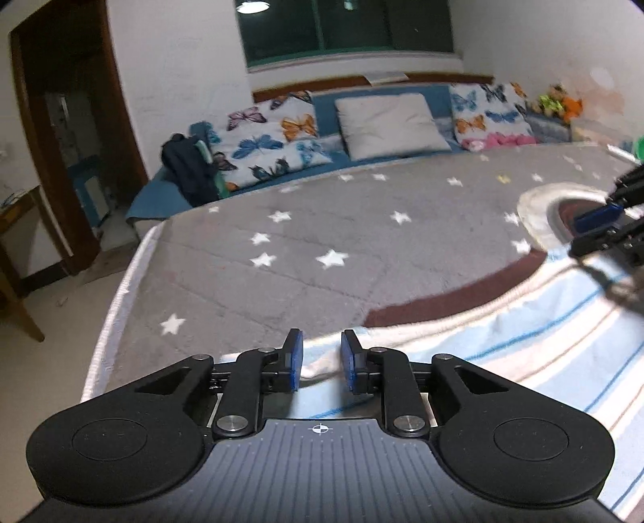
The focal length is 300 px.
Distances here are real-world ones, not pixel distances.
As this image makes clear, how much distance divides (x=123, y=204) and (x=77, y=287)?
152.9cm

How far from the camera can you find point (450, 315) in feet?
0.622

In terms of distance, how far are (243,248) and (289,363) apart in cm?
22.7

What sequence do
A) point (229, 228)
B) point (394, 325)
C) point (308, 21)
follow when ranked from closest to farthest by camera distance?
point (394, 325)
point (229, 228)
point (308, 21)

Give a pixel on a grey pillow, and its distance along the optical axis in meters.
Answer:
[386,125], 1.548 meters

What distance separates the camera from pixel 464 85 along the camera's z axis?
5.263ft

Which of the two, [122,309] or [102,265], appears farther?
[102,265]

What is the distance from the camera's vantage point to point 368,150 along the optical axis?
5.106 feet

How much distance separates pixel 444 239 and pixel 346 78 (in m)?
1.900

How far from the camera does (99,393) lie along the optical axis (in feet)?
0.570

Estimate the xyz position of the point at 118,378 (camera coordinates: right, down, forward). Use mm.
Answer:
(-160, 89, 186)

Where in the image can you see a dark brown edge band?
[463,297]

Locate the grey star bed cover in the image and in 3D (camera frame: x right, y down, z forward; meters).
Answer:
(281, 257), at (-0.038, -0.008, 0.290)

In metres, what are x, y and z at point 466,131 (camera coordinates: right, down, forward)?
(0.935, -0.860, 1.641)

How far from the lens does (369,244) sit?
0.284m

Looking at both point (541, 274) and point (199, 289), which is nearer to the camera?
point (541, 274)

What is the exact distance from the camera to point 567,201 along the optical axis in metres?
0.309

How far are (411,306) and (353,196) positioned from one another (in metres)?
0.215

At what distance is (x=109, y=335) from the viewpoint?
228 millimetres

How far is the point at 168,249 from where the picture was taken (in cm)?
34.6
